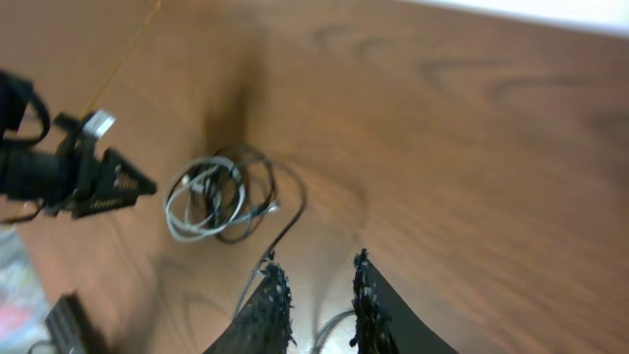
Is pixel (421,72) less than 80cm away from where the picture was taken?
yes

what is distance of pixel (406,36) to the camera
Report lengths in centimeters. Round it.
Its depth is about 46cm.

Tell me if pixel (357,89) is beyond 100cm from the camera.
no

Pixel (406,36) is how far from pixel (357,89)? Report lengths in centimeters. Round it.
Around 10cm, point to point.

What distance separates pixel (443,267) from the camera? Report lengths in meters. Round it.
Depth: 0.35m.

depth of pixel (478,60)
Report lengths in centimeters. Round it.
The camera is 40cm from pixel (478,60).

